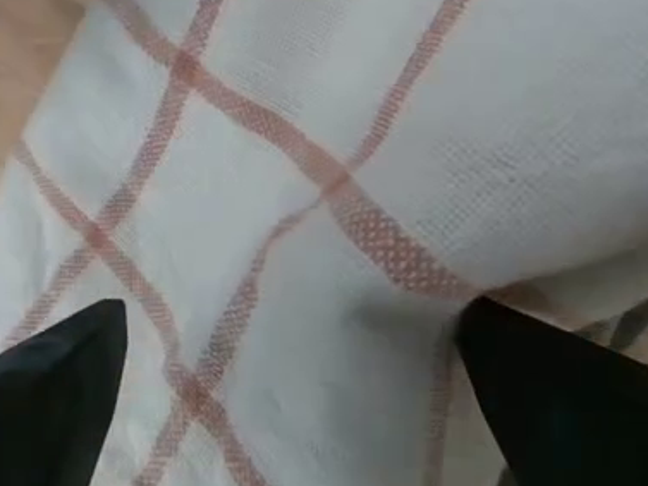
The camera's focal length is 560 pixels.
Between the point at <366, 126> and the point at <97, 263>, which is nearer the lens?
point at <366, 126>

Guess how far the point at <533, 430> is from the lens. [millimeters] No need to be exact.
90

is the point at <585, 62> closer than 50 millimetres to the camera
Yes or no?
no

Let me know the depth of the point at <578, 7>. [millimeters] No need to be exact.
101

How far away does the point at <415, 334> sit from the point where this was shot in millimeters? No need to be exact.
116

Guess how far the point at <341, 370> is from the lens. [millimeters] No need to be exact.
121

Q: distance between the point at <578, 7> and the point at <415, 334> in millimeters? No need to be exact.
66

